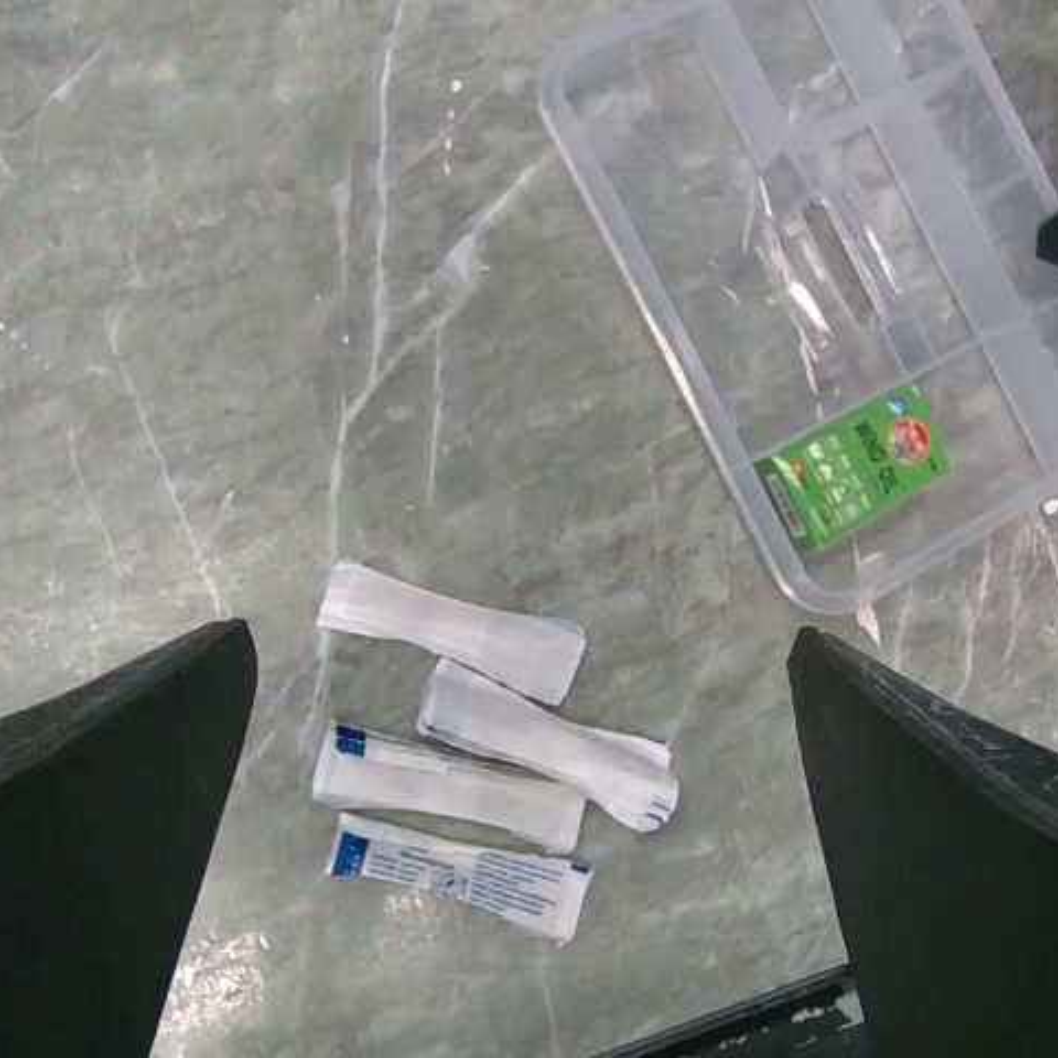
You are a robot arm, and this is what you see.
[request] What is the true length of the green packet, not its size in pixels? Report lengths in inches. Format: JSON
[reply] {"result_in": 2.4}
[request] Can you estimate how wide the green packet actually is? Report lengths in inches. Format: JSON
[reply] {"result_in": 1.4}
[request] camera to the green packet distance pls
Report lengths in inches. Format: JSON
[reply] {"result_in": 12.6}
